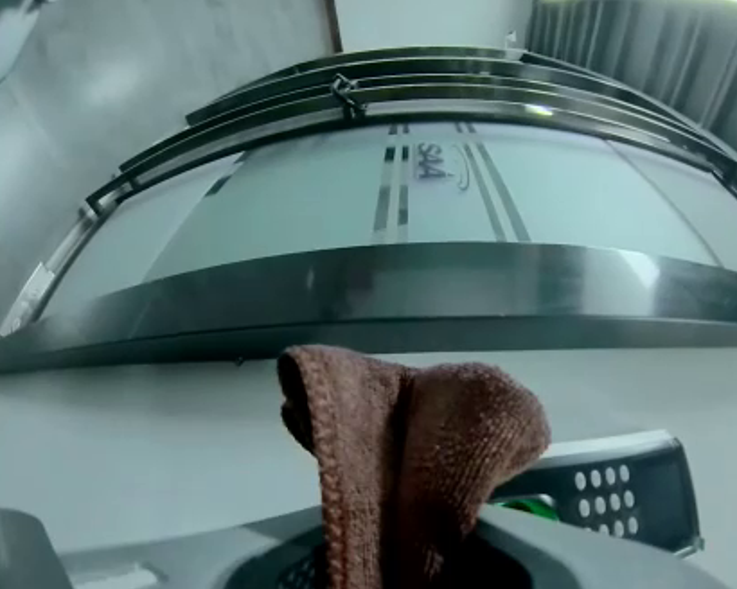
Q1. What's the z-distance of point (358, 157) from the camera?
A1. Point (358, 157) sits about 62.7 cm away.

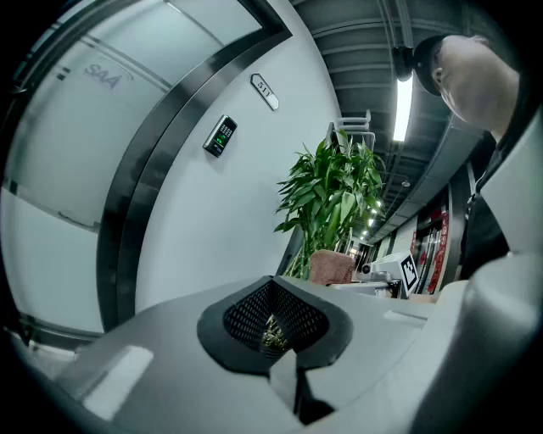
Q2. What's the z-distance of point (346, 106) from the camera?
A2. Point (346, 106) sits about 148.2 cm away.

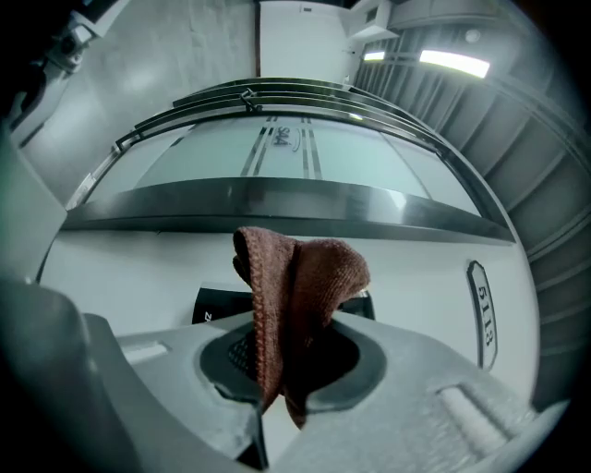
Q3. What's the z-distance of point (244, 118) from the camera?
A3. Point (244, 118) sits about 62.5 cm away.

